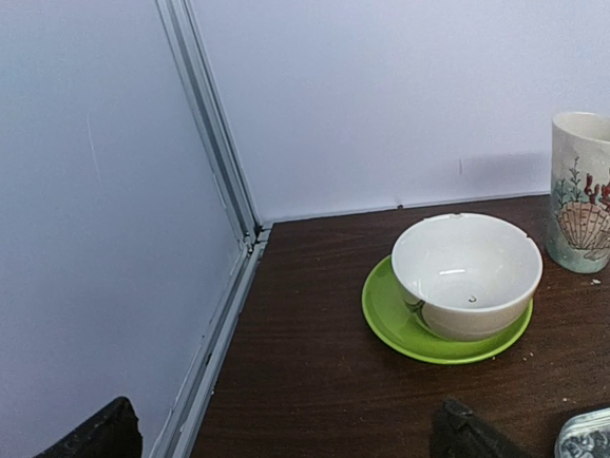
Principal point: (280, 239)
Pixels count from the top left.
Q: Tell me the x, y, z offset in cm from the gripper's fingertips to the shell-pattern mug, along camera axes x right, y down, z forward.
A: (26.6, -6.6, 14.8)
